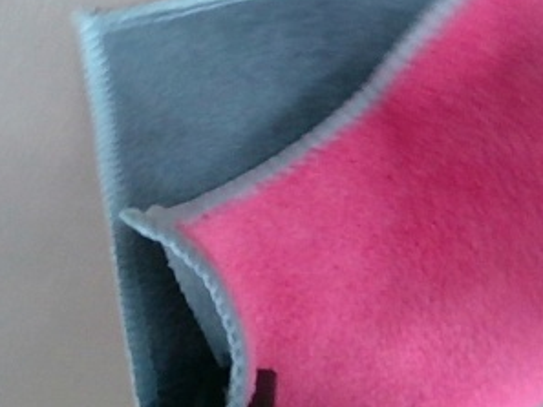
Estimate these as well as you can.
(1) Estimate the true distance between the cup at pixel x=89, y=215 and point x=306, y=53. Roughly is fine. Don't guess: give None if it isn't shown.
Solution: None
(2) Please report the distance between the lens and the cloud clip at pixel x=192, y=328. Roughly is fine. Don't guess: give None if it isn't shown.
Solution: None
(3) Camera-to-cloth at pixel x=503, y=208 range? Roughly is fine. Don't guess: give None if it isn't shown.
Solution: 191 millimeters
